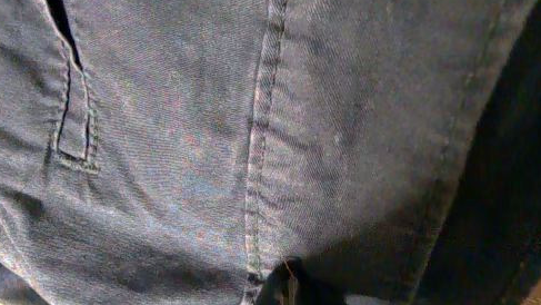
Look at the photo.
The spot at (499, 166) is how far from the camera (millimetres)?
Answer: Roughly 64 mm from the viewpoint.
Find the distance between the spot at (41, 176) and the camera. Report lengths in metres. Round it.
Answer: Looks like 0.13 m.
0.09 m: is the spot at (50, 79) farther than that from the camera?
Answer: yes
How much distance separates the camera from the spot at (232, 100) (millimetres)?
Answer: Around 86 mm.
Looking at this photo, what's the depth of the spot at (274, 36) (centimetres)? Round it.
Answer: Roughly 8 cm.
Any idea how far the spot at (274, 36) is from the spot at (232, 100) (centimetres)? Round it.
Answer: Close to 2 cm.
